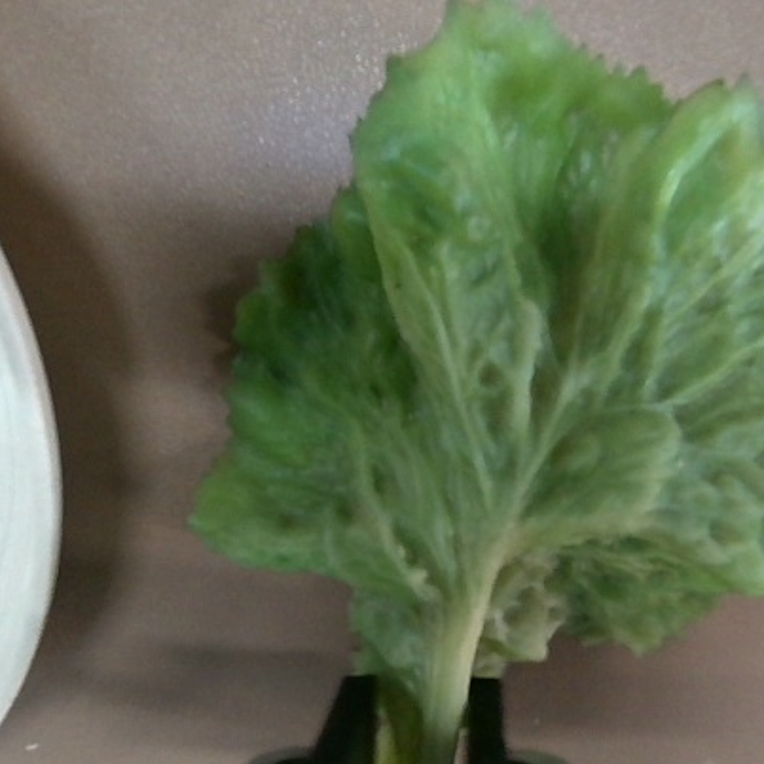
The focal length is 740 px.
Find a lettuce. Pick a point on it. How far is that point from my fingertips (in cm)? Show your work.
Where the fingertips would meet: at (424, 725), depth: about 16.4 cm
Lettuce: at (554, 387), depth: about 11.9 cm
Forward = object depth - fingertip depth = 11.9 - 16.4 = -4.5 cm
Right of the fingertips: about 2.4 cm
Down from the fingertips: about -7.1 cm
Total distance = sqrt(forward^2 + right^2 + down^2) = sqrt((-4.5)^2 + 2.4^2 + (-7.1)^2) = 8.7 cm
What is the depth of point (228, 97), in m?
0.123
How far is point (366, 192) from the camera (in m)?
0.108
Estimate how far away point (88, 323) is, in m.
0.134
